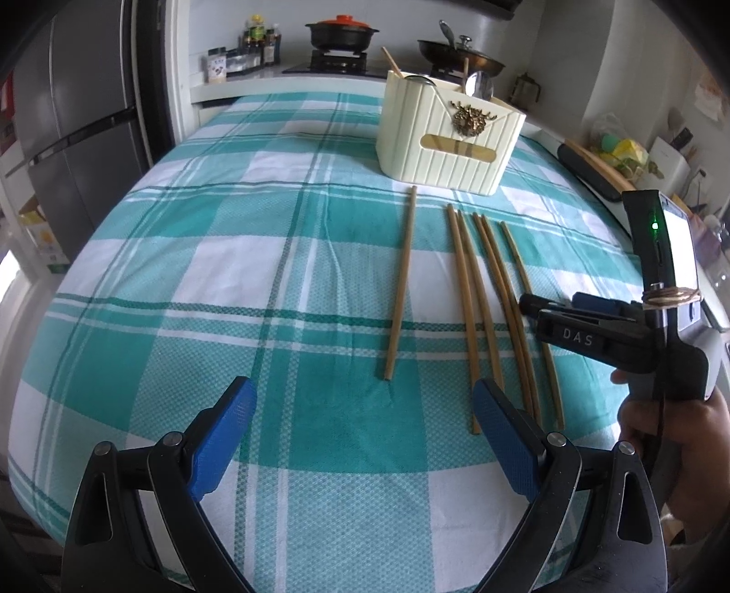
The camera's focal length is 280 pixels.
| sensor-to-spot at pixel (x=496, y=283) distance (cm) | 23 |
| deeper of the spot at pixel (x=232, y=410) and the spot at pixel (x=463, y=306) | spot at pixel (x=463, y=306) |
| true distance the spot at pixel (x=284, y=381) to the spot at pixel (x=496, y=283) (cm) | 19 |
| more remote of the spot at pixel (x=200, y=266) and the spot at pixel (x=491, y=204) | spot at pixel (x=491, y=204) |
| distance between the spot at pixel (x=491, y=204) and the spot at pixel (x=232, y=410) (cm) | 35 |
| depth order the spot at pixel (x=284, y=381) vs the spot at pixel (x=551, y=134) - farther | spot at pixel (x=551, y=134) |
